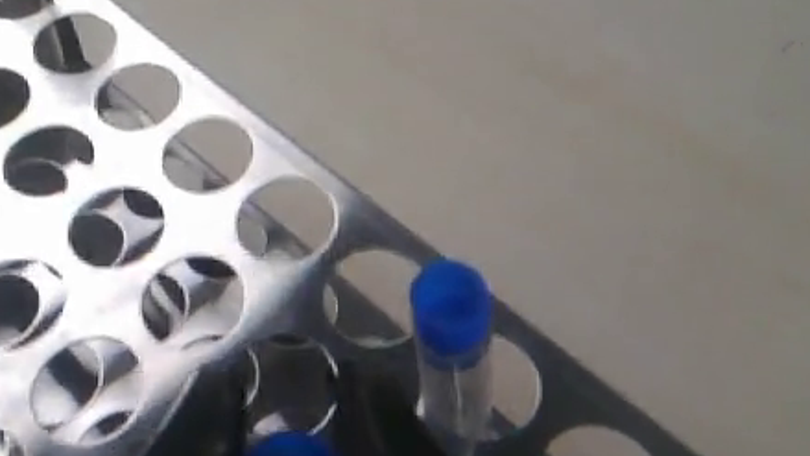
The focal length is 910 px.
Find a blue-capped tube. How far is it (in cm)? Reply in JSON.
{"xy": [452, 305], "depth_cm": 13.8}
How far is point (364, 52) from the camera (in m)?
0.354
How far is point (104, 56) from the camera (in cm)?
23.7
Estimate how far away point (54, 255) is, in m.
0.197
